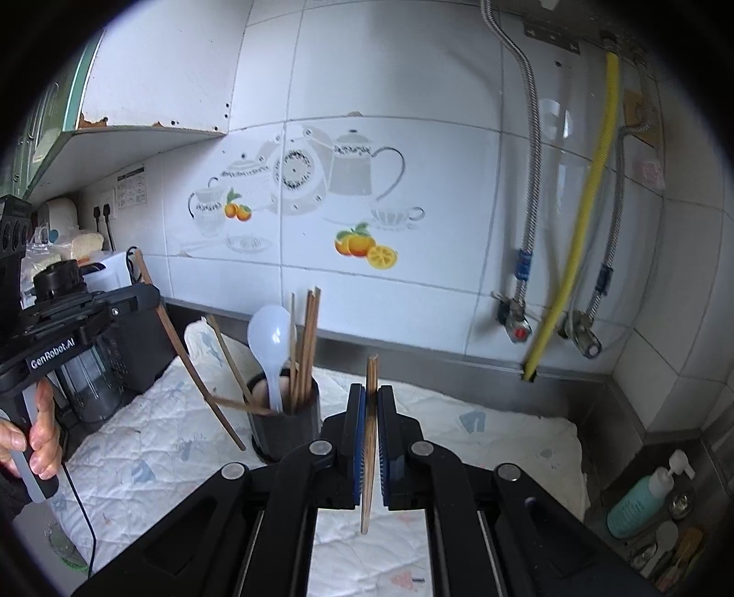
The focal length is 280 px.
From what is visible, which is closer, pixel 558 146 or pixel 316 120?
pixel 558 146

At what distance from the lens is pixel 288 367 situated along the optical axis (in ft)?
1.315

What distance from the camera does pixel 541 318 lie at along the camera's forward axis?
0.398m

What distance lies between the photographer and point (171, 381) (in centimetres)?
46.8

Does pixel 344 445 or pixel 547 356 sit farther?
pixel 547 356

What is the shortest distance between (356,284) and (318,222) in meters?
0.117

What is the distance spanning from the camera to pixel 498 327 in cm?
42.5

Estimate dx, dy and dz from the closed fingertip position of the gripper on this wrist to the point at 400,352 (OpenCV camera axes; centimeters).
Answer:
(5.1, 2.1, 32.8)

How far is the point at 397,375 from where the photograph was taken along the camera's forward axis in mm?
474

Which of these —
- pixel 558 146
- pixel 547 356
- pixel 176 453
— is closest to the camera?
pixel 558 146

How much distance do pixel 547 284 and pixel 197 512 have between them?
0.471 m

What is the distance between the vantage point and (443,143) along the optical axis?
13.15 inches

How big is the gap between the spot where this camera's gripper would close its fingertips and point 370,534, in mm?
270

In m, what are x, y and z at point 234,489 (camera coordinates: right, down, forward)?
(-0.035, 0.044, 0.057)

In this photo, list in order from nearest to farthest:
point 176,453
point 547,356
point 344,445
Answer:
point 344,445 → point 176,453 → point 547,356

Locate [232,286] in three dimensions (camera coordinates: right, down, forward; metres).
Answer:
(-0.271, -0.062, 0.516)

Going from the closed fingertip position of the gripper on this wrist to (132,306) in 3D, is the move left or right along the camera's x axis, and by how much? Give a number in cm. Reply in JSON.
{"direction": "left", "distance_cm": 16.3}

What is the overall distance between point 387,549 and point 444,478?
0.990ft

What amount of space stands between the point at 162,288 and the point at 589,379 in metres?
0.972

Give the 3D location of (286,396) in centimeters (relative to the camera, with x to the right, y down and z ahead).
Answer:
(-11.8, 11.4, 38.7)

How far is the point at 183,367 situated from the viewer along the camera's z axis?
52.2cm

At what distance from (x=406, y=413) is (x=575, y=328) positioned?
12.55 inches

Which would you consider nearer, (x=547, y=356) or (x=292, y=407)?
(x=292, y=407)

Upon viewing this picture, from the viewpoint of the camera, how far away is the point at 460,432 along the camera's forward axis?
423 millimetres

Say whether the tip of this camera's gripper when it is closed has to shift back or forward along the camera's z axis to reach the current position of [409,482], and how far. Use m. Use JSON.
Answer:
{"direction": "back", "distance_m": 0.061}

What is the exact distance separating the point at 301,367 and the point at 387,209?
25.8 cm

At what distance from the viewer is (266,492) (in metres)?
0.063
